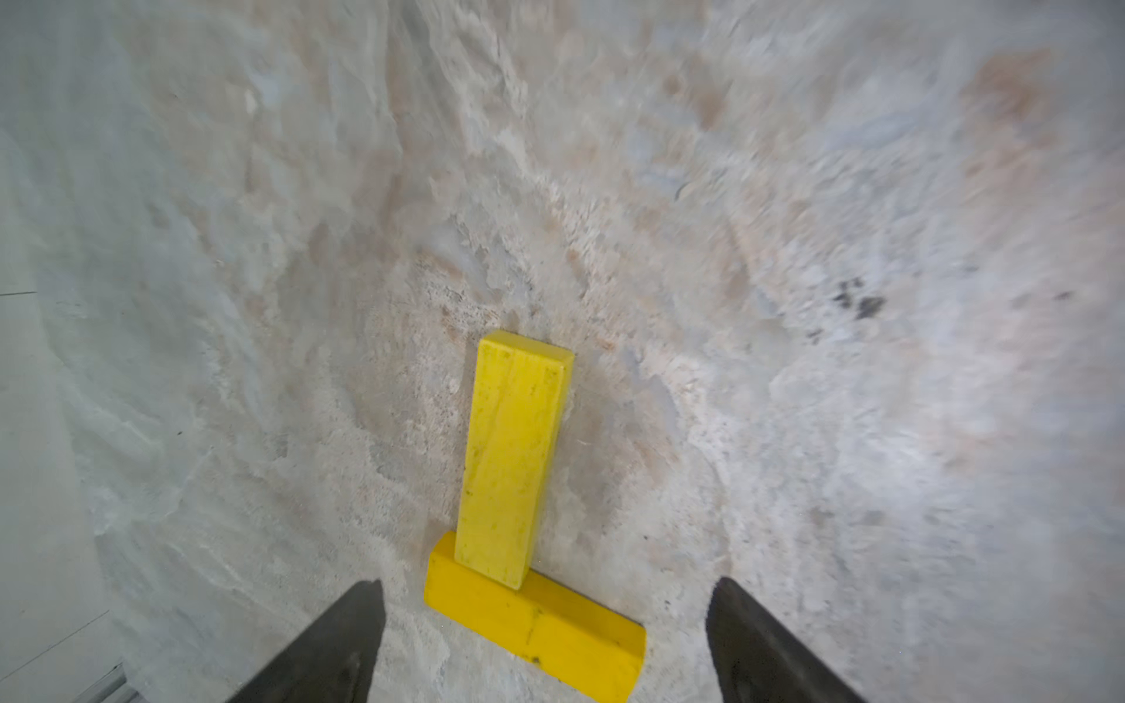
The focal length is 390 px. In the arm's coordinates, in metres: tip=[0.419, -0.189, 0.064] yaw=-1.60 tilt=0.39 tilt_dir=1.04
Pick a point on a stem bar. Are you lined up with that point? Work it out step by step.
Stem bar: at (514, 455)
Where the gripper would land: (590, 488)
Offset right in the image ~ -0.021 m
Offset up in the image ~ 0.015 m
Image right, in the arm's axes = (cos(yaw), sin(yaw)) = (cos(-1.60), sin(-1.60)) = (-0.029, -1.000)
Image up, in the arm's axes = (-sin(yaw), cos(yaw)) = (1.000, -0.029)
Move = offset right * image right + offset up * image up = -0.021 * (-0.029, -1.000) + 0.015 * (1.000, -0.029) = (0.016, 0.021) m
Target = tip + move = (0.419, -0.189) + (0.016, 0.021) = (0.435, -0.168) m
Length of the move = sqrt(0.016**2 + 0.021**2) = 0.026 m
Lined up (within 0.02 m)? 0.026 >= 0.02, so no
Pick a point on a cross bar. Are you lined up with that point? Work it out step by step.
Cross bar: at (534, 631)
Where the gripper would land: (590, 488)
Offset right in the image ~ -0.016 m
Offset up in the image ~ -0.051 m
Image right, in the arm's axes = (cos(yaw), sin(yaw)) = (cos(-1.60), sin(-1.60)) = (-0.029, -1.000)
Image up, in the arm's axes = (-sin(yaw), cos(yaw)) = (1.000, -0.029)
Move = offset right * image right + offset up * image up = -0.016 * (-0.029, -1.000) + (-0.051) * (1.000, -0.029) = (-0.051, 0.017) m
Target = tip + move = (0.419, -0.189) + (-0.051, 0.017) = (0.368, -0.172) m
Length of the move = sqrt((-0.051)**2 + 0.017**2) = 0.054 m
Lined up (within 0.02 m)? 0.054 >= 0.02, so no
